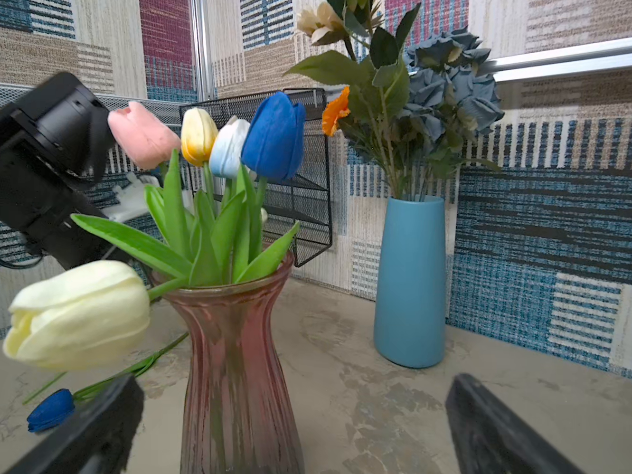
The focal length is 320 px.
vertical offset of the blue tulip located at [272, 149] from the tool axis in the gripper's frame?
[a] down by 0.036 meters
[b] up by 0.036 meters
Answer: [b] up by 0.036 meters
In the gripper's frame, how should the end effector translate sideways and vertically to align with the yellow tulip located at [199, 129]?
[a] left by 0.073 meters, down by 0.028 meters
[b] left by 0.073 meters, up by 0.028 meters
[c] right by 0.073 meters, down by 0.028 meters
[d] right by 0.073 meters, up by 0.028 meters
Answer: [b] left by 0.073 meters, up by 0.028 meters
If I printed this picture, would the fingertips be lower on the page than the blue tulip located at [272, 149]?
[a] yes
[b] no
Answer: [a] yes
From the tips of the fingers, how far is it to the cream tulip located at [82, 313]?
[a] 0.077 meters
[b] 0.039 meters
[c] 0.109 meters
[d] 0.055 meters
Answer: [c] 0.109 meters
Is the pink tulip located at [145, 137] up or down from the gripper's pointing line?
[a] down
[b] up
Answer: [b] up
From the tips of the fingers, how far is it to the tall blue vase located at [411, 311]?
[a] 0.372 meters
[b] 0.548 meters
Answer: [a] 0.372 meters
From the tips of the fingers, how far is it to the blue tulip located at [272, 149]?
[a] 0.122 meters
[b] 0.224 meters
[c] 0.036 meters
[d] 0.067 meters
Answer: [a] 0.122 meters
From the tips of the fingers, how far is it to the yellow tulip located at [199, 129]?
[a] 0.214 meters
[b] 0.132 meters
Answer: [a] 0.214 meters
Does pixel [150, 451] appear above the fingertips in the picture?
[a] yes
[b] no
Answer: [b] no
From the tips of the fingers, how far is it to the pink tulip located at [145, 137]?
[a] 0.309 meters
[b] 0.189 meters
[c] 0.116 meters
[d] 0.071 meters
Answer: [b] 0.189 meters
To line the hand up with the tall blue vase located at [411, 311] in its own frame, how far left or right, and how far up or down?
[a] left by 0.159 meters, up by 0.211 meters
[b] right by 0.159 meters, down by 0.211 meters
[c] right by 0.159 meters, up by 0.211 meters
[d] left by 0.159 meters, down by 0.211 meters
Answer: [b] right by 0.159 meters, down by 0.211 meters
